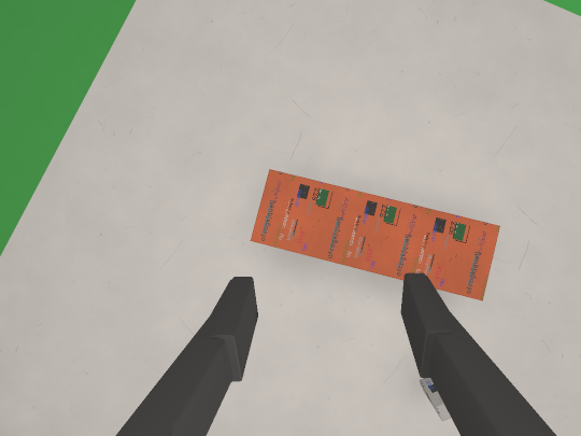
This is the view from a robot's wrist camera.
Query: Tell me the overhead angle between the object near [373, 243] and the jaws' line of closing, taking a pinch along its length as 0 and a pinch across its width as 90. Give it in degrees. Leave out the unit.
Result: 16
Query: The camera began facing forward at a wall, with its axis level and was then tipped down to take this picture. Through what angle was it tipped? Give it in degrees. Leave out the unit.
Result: 80
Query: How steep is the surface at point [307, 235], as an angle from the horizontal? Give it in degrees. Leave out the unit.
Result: 0
